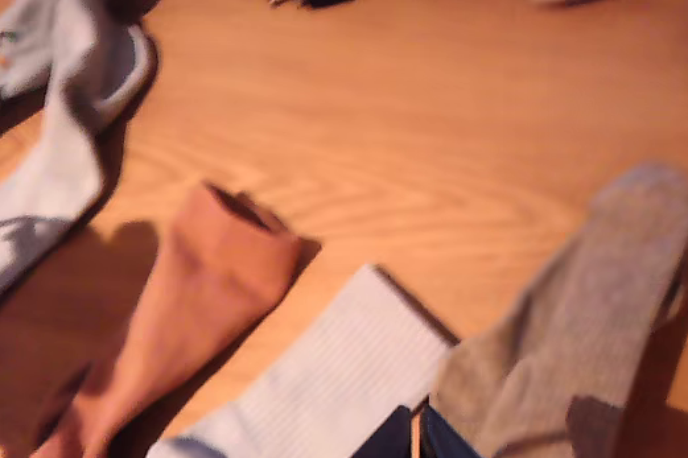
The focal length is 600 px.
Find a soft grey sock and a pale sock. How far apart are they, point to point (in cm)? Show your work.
Soft grey sock: pixel (101, 57), depth ~ 35.9 cm
Pale sock: pixel (535, 391), depth ~ 22.4 cm
Gap across the image ~ 29.2 cm
Depth gap = 35.9 - 22.4 = 13.5 cm
Total distance = sqrt(gap across the image**2 + depth gap**2) = sqrt(29.2**2 + 13.5**2) = 32.2 cm
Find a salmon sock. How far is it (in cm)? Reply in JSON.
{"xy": [225, 268], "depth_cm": 30.2}
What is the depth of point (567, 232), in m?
0.283
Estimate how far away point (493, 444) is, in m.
0.232
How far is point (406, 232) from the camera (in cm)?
30.4
